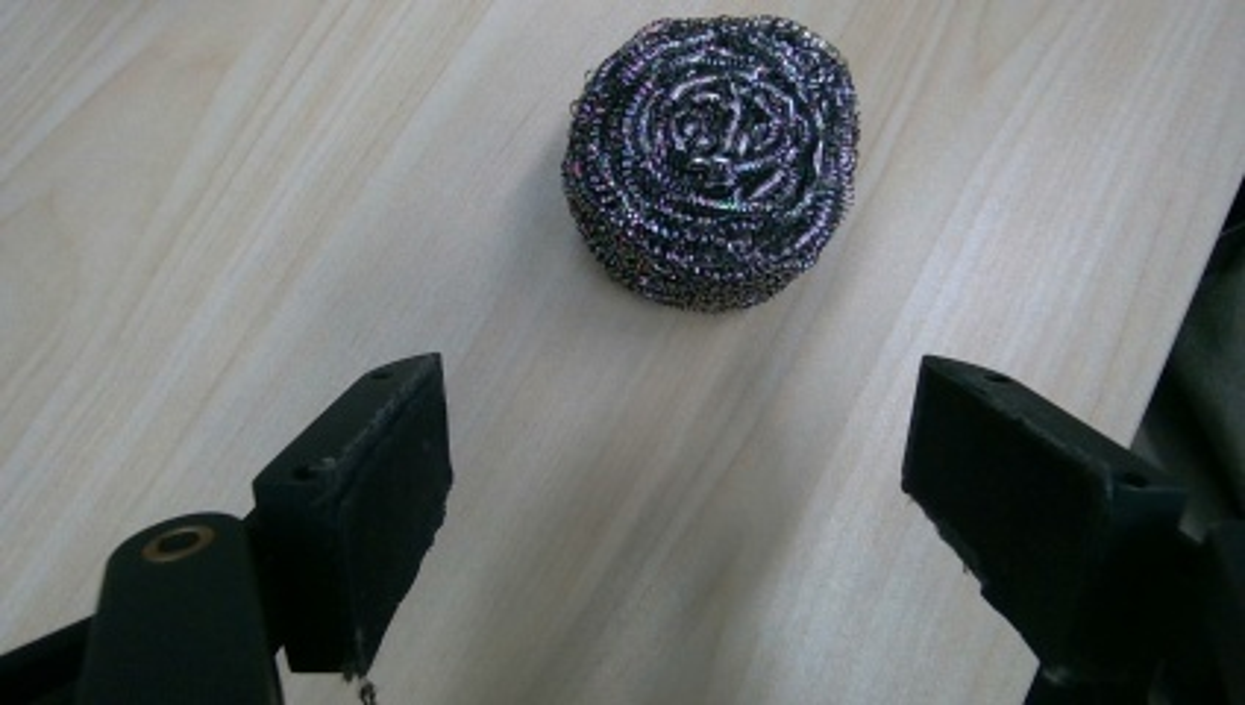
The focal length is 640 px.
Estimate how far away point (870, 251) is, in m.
0.153
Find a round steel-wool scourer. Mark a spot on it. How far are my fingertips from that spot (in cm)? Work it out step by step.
Where the fingertips would meet: at (677, 395), depth ≈ 11.4 cm
Round steel-wool scourer: at (714, 133), depth ≈ 11.5 cm
Ahead = object depth - fingertip depth = 11.5 - 11.4 = 0.1 cm
Right of the fingertips ≈ 0.7 cm
Down from the fingertips ≈ -4.7 cm
Total distance = √(ahead² + right² + down²) = √(0.1² + 0.7² + (-4.7)²) = 4.8 cm
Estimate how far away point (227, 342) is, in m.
0.148
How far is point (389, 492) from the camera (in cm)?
7.6
